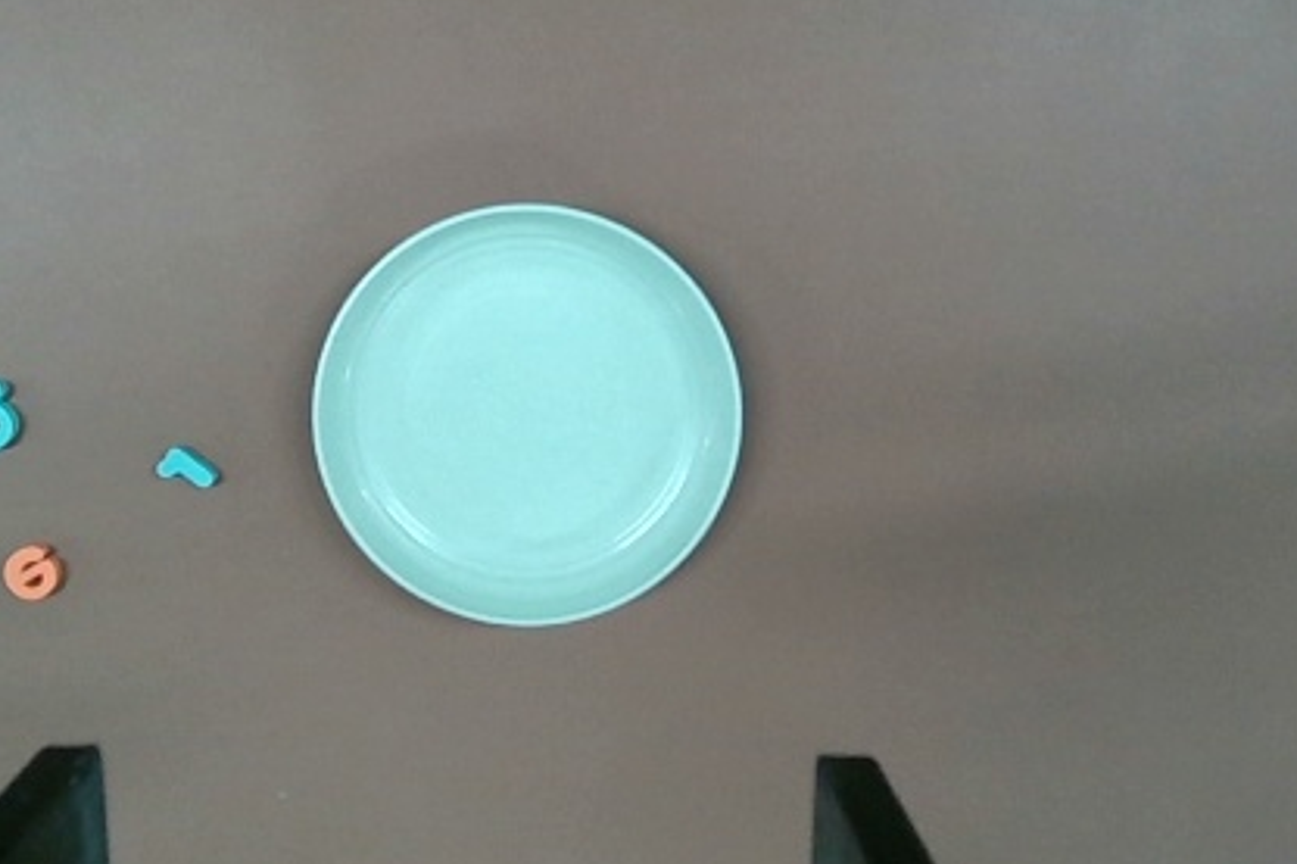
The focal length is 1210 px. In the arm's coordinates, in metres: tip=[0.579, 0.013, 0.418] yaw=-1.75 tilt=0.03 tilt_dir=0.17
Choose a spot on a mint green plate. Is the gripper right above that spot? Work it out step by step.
Mint green plate: pixel (525, 385)
Going straight down, the gripper lands at: (528, 388)
Error right in the picture ≈ -0.001 m
Error up in the picture ≈ 0.002 m
Picture right, in the arm's axes = (cos(yaw), sin(yaw)) = (cos(-1.75), sin(-1.75)) = (-0.178, -0.984)
Picture up, in the arm's axes = (-sin(yaw), cos(yaw)) = (0.984, -0.178)
Move = error right · picture right + error up · picture up = -0.001 · (-0.178, -0.984) + 0.002 · (0.984, -0.178) = (0.002, 0.001) m
Target = tip + move = (0.579, 0.013) + (0.002, 0.001) = (0.581, 0.014) m
Length of the move = √(0.002² + 0.001²) = 0.002 m
Lined up (within 0.02 m)? 0.002 < 0.02, so yes
